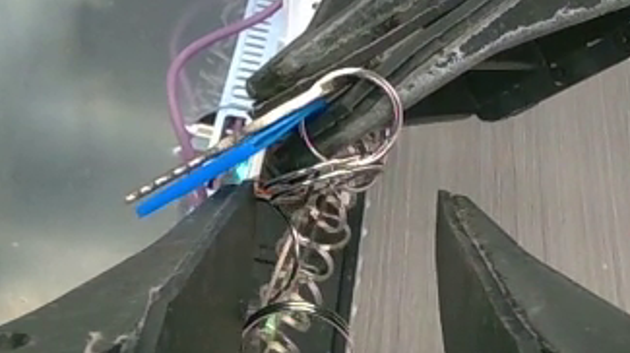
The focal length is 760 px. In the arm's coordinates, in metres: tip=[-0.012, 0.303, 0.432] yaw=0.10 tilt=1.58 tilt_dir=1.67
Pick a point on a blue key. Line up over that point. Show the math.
Blue key: at (208, 167)
Where the gripper would land: (341, 207)
Error right in the image ≈ -0.026 m
Error up in the image ≈ -0.006 m (measured parallel to the ground, though from here the point appears above the landing spot)
Image right, in the arm's axes = (cos(yaw), sin(yaw)) = (cos(0.10), sin(0.10)) = (0.995, 0.100)
Image up, in the arm's axes = (-sin(yaw), cos(yaw)) = (-0.100, 0.995)
Move = error right × image right + error up × image up = -0.026 × (0.995, 0.100) + (-0.006) × (-0.100, 0.995) = (-0.025, -0.009) m
Target = tip + move = (-0.012, 0.303) + (-0.025, -0.009) = (-0.037, 0.294) m
Length of the move = √((-0.025)² + (-0.009)²) = 0.027 m
Lined up already (within 0.02 m)? 0.027 ≥ 0.02, so no
